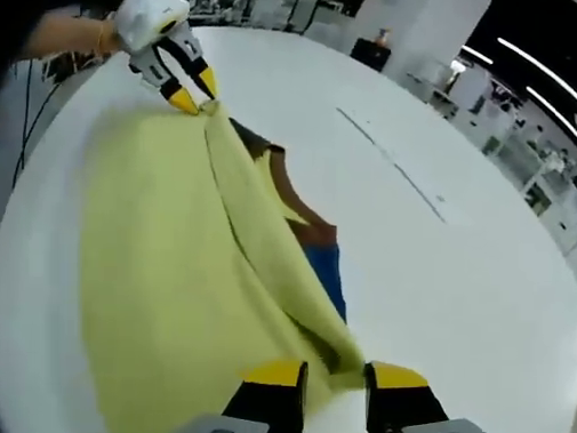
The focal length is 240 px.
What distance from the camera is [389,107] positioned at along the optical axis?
0.548 meters

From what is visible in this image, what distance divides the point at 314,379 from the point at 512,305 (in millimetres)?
284

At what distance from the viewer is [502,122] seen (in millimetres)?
1408

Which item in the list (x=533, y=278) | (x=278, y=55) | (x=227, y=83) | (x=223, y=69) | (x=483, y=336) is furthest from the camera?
(x=278, y=55)

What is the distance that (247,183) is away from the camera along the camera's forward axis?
0.207m

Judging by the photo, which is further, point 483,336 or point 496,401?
point 483,336

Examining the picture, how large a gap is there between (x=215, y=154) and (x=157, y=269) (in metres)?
0.132

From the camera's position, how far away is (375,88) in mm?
667

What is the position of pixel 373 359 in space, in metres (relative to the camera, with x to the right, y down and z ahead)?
(0.056, 0.099, 0.139)

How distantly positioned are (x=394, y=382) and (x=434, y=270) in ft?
0.576

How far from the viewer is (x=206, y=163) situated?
230 mm

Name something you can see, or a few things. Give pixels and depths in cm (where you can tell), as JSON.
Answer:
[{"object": "white pillar", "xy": [421, 14]}, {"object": "garment", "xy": [158, 277], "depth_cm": 14.9}]

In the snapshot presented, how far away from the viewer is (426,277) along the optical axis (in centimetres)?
20.0

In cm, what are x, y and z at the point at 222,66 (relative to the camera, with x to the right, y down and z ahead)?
(-17.5, -36.6, 49.6)

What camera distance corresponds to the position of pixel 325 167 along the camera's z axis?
0.911ft

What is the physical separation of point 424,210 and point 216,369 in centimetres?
28.3

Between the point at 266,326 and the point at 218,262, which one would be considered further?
the point at 218,262

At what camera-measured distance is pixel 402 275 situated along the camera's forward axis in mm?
195
